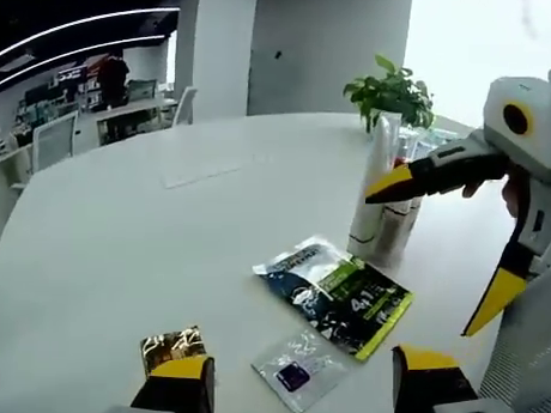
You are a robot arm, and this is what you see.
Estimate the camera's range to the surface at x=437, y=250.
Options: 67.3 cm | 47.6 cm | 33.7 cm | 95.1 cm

33.7 cm

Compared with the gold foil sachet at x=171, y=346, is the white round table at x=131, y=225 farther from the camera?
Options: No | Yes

Yes

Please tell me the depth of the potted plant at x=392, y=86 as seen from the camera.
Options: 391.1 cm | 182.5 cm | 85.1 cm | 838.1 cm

85.1 cm

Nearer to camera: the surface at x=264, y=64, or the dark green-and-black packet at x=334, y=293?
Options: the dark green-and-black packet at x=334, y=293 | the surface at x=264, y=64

the dark green-and-black packet at x=334, y=293

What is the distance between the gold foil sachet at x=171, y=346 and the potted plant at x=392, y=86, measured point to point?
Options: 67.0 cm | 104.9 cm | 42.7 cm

104.9 cm

